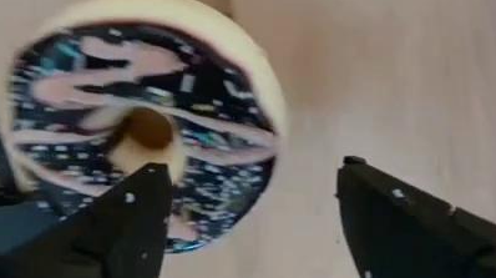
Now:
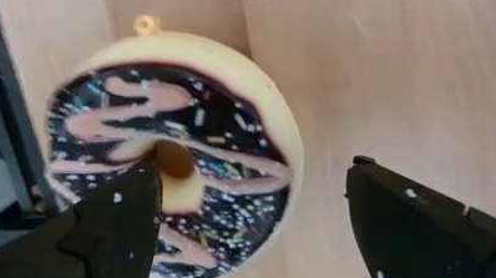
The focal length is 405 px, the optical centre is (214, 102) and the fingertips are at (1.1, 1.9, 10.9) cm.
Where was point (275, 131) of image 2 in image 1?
[265, 99]
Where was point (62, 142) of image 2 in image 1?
[28, 109]
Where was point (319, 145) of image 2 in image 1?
[299, 120]
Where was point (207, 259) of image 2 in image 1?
[188, 233]
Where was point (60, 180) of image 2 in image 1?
[24, 151]
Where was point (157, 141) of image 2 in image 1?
[135, 108]
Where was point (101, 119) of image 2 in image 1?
[74, 83]
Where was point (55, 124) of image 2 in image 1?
[19, 88]
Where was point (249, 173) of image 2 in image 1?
[237, 143]
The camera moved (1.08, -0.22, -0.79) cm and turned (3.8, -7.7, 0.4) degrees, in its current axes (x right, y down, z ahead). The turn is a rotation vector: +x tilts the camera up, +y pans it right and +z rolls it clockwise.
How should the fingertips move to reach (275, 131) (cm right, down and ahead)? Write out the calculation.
In image 1: (265, 99)
Lens distortion: small
Without the rotation = (265, 99) rotated by (-3.8, 7.7, -0.4) degrees = (322, 126)
Parallax in x = 322 − 275 = 47 px
Pixels from centre = 322 − 214 = 108 px
Depth = (focal length × move right − pixels from centre × move ahead) / parallax = (405 × 1.08 − 108 × (-0.79)) / 47 = (437.4 − (-85.32)) / 47 = 522.72 / 47 = 11.1 cm
Right of the camera = (x − centre x) × depth / focal length = (275 − 214) × 11.1 / 405 = 1.7 cm
Down from the camera = (y − centre y) × depth / focal length = (131 − 102) × 11.1 / 405 = 0.8 cm
Offset = (right, down, depth) − fingertips = (1.7, 0.8, 11.1) − (1.1, 1.9, 10.9) = (0.6, -1.1, 0.2) cm
Between the fingers? maybe
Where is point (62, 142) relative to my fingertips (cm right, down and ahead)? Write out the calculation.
In image 1: (28, 109)
Lens distortion: small
Without the rotation = (28, 109) rotated by (-3.8, 7.7, -0.4) degrees = (90, 136)
Parallax in x = 90 − 62 = 28 px
Pixels from centre = 90 − 214 = -124 px
Depth = (focal length × move right − pixels from centre × move ahead) / parallax = (405 × 1.08 − (-124) × (-0.79)) / 28 = (437.4 − 97.96) / 28 = 339.44 / 28 = 12.1 cm
Right of the camera = (x − centre x) × depth / focal length = (62 − 214) × 12.1 / 405 = -4.5 cm
Down from the camera = (y − centre y) × depth / focal length = (142 − 102) × 12.1 / 405 = 1.2 cm
Offset = (right, down, depth) − fingertips = (-4.5, 1.2, 12.1) − (1.1, 1.9, 10.9) = (-5.6, -0.7, 1.2) cm
Between the fingers? no
